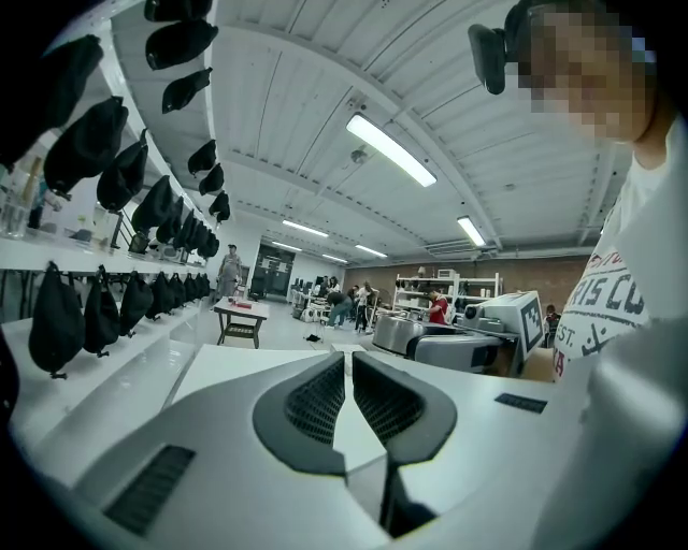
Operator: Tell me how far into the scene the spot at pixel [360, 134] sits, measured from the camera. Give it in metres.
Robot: I'd say 1.22 meters.
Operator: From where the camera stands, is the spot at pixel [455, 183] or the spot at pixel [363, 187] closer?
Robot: The spot at pixel [455, 183] is nearer.
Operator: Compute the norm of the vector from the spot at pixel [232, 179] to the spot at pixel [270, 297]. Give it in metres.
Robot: About 3.40 meters apart.
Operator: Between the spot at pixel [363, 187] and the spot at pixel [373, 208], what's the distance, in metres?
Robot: Straight line: 0.70 meters.
